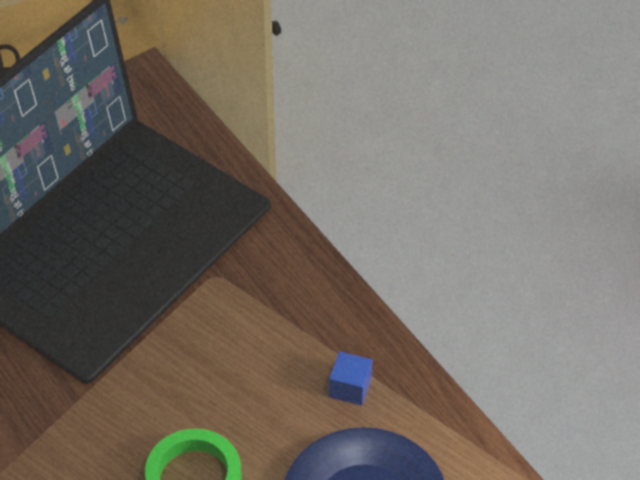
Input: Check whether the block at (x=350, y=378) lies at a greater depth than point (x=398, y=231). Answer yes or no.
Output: No
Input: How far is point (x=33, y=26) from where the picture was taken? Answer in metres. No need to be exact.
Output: 3.5
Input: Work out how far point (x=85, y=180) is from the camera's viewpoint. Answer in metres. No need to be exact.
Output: 2.1
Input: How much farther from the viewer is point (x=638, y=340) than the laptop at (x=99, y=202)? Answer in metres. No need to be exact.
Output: 0.9
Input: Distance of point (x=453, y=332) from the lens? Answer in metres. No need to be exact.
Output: 3.0
